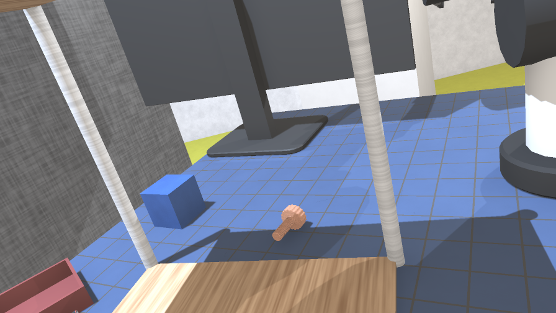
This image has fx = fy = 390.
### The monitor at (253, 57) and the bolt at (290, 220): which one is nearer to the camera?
the bolt

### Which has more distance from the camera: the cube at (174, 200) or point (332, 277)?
the cube at (174, 200)

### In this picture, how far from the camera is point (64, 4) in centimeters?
about 85.7 centimetres

